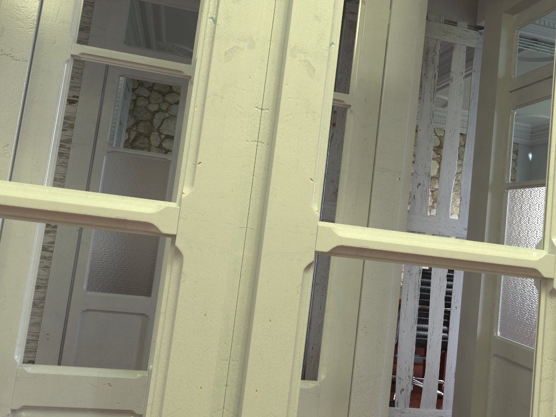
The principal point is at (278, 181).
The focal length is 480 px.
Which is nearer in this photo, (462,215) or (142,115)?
(142,115)

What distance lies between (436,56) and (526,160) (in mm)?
1018

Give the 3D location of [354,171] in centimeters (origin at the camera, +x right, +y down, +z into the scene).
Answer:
(24, -3, 151)

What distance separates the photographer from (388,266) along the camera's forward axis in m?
1.50

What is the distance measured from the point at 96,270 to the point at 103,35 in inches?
54.4

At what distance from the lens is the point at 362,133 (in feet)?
5.01

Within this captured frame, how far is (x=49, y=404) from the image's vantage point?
1281mm

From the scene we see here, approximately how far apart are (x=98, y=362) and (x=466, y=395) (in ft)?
6.97

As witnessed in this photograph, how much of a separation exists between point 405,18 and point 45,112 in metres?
1.14

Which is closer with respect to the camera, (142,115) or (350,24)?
(142,115)

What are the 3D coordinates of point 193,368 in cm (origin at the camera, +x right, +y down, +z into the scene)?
(-10, 21, 54)

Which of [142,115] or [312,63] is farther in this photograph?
[142,115]

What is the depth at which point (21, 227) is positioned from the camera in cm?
130

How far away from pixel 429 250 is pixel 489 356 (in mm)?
2556

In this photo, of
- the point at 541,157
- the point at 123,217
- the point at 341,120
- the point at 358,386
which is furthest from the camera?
the point at 341,120

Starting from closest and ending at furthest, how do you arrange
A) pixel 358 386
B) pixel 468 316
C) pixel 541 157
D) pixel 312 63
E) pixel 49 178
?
pixel 312 63 → pixel 49 178 → pixel 358 386 → pixel 541 157 → pixel 468 316

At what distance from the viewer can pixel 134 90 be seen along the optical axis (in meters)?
2.87

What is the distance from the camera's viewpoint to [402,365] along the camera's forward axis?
3118mm

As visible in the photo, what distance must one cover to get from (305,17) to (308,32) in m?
0.02

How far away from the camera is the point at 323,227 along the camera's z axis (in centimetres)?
59

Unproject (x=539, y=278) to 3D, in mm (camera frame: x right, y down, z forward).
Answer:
(360, 133, 662)

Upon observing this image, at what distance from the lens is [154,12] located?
2.93 meters

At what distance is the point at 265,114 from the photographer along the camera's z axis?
0.60 m
